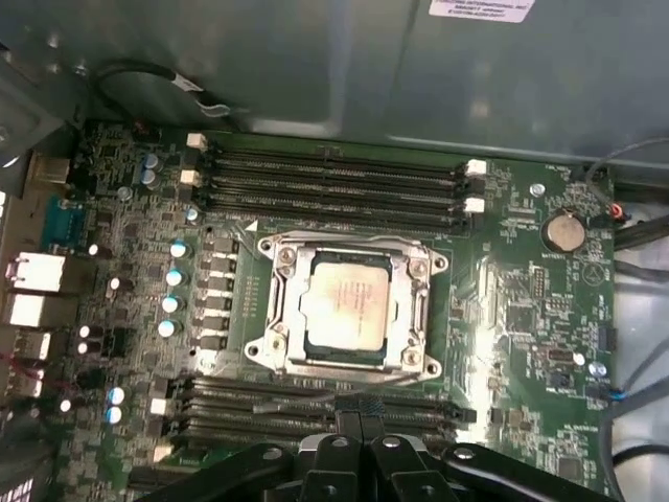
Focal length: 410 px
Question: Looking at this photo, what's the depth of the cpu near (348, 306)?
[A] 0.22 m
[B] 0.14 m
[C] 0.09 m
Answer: A

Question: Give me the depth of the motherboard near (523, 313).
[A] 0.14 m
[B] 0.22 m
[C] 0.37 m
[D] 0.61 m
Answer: B

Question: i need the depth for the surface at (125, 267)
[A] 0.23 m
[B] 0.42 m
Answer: A

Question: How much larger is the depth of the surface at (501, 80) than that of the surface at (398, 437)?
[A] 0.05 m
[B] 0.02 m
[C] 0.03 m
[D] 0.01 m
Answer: A

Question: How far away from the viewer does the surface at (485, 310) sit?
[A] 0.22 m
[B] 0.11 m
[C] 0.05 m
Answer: A

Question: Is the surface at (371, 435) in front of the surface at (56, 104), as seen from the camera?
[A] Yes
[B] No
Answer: A

